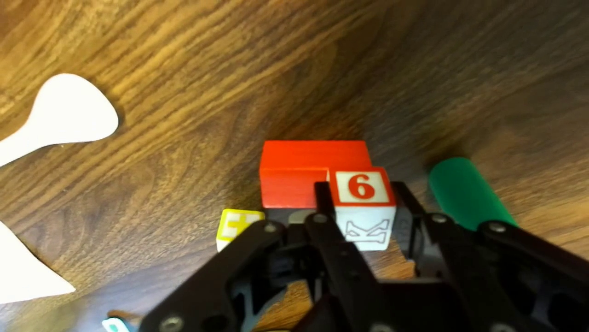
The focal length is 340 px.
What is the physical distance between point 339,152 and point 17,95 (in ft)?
0.59

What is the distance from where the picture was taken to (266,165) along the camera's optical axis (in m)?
0.18

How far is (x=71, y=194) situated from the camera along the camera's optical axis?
22.8 centimetres

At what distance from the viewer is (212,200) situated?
22.9 cm

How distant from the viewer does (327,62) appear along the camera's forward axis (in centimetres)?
17.2

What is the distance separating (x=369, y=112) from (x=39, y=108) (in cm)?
17.6

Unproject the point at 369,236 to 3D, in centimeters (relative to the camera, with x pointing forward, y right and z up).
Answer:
(16.2, 3.5, -3.3)

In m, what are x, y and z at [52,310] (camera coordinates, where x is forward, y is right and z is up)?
(0.314, -0.227, -0.133)

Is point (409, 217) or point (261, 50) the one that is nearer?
point (409, 217)

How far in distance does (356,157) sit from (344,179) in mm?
24

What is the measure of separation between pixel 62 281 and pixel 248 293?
26.7cm

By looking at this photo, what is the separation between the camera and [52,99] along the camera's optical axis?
0.576 ft

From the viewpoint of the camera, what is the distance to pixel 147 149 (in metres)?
0.20

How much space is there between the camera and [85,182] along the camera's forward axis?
0.22 meters

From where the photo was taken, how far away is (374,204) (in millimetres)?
152

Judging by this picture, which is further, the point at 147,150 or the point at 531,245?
the point at 147,150

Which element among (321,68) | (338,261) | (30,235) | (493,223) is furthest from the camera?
(30,235)

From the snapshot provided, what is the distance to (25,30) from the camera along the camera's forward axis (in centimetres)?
16.4

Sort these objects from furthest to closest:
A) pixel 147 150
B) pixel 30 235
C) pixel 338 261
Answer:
pixel 30 235, pixel 147 150, pixel 338 261

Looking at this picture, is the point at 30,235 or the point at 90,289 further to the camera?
the point at 90,289

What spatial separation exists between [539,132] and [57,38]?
0.863ft

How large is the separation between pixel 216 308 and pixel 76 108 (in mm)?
149

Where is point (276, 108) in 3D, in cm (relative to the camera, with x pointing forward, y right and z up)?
(18.7, -1.1, 3.2)
